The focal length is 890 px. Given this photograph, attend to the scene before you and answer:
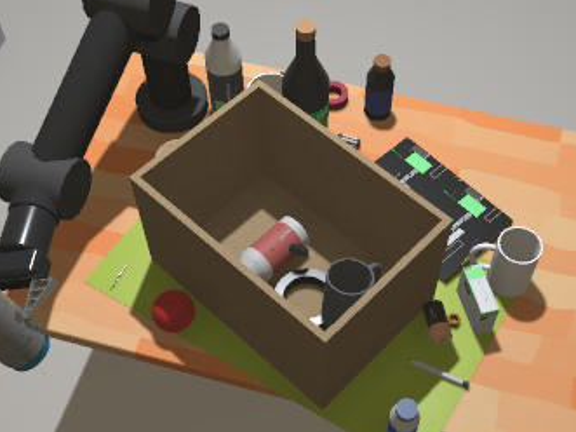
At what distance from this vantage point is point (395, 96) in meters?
1.64

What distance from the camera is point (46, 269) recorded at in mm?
1274

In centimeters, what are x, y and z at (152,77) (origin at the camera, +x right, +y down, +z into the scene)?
(-23.0, -23.5, 152.7)

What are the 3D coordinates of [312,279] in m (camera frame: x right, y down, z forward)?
(0.039, 0.101, 1.400)

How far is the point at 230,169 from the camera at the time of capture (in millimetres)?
1446

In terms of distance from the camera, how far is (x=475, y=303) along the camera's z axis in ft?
4.33

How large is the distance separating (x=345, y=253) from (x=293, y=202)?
0.436 ft

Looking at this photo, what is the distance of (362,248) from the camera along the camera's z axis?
1.44 m

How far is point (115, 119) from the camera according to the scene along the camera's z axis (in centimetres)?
162.2

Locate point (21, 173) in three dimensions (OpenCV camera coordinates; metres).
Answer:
(-0.395, -0.063, 1.335)

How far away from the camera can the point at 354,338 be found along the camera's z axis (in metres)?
1.20

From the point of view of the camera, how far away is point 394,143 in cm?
158.1

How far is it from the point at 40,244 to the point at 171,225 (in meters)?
0.19

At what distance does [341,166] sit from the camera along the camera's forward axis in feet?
4.36

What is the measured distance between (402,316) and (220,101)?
0.53m
